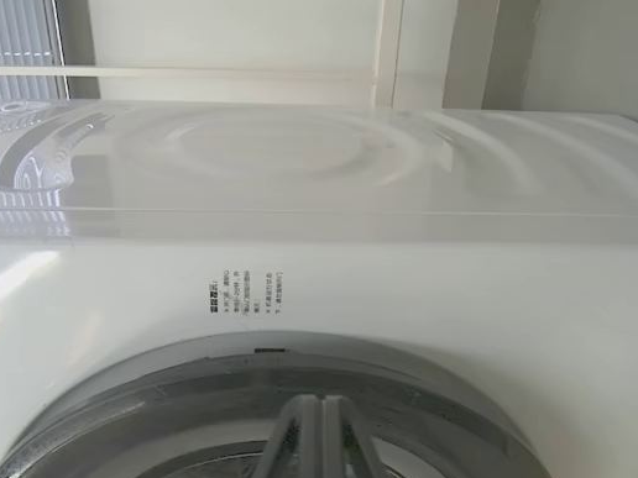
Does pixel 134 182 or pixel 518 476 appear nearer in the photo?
pixel 518 476

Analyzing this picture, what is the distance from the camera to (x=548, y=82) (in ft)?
3.126

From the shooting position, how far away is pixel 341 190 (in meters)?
0.450

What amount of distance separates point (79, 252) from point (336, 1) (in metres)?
0.922

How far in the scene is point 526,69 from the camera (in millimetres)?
1022

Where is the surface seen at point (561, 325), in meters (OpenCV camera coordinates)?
(0.160, 0.057, 0.391)

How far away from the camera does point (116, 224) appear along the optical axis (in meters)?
0.375

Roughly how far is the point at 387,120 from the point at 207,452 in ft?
1.372

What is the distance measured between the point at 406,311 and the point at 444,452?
96mm

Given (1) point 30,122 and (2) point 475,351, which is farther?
(1) point 30,122

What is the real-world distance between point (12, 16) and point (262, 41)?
468mm

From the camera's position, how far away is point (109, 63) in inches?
46.55

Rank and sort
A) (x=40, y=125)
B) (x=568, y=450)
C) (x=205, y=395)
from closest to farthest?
(x=205, y=395)
(x=568, y=450)
(x=40, y=125)

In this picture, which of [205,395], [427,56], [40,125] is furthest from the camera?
[427,56]

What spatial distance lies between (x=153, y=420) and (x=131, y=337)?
0.185 feet

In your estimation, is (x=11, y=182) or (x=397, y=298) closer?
(x=397, y=298)

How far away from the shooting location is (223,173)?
47.7cm

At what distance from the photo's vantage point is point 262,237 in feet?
1.198

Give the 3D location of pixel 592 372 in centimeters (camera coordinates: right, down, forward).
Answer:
(18.9, 9.2, 40.7)

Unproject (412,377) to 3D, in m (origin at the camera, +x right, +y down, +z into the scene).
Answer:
(0.058, 0.086, 0.364)

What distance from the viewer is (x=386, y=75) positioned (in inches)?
45.86

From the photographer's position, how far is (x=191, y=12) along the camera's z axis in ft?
3.785

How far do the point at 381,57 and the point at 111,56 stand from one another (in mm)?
510
